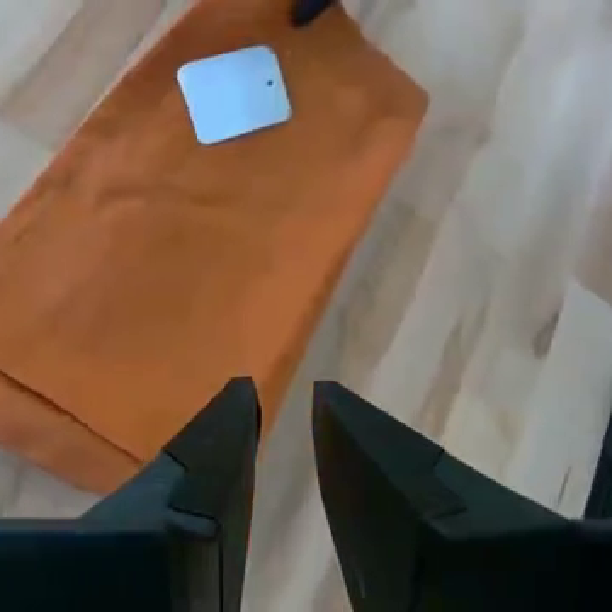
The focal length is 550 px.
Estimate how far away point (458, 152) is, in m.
0.300
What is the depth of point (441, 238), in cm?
28.7
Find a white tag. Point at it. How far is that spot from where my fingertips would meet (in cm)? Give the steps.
Where the fingertips would meet: at (279, 407), depth ≈ 11.0 cm
White tag: at (237, 90), depth ≈ 24.7 cm
Ahead = object depth - fingertip depth = 24.7 - 11.0 = 13.7 cm
Right of the fingertips ≈ -0.6 cm
Down from the fingertips ≈ -11.8 cm
Straight-line distance = √(ahead² + right² + down²) = √(13.7² + (-0.6)² + (-11.8)²) = 18.1 cm
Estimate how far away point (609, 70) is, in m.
0.353
